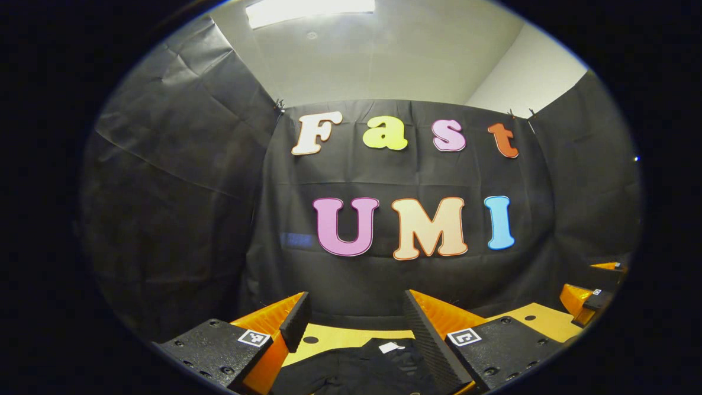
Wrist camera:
**Question:** The counter near (335, 338) — depth?
**Answer:** The z-distance from the camera to the counter near (335, 338) is 18.8 inches.

**Question:** The point at (502, 160) — depth?
**Answer:** The z-distance from the camera to the point at (502, 160) is 28.4 inches.

**Question:** The point at (339, 302) — depth?
**Answer:** The z-distance from the camera to the point at (339, 302) is 27.7 inches.

